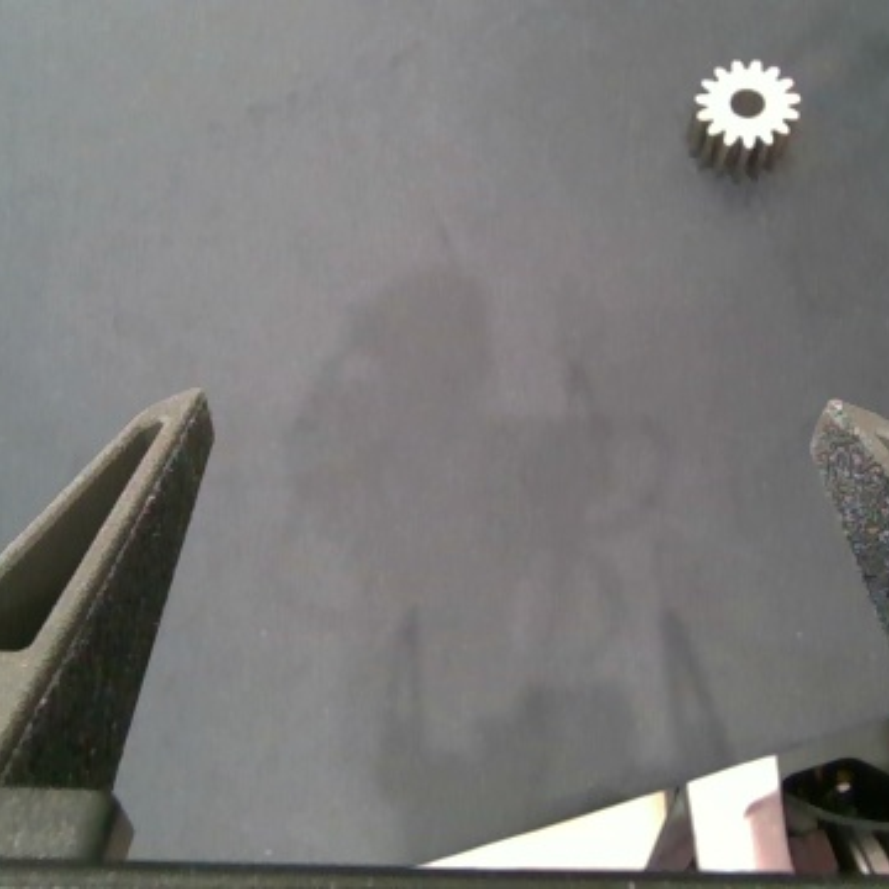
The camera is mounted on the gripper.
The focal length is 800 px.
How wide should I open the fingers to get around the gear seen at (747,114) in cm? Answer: Approximately 4.0 cm.
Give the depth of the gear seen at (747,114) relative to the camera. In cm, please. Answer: Approximately 34.9 cm.
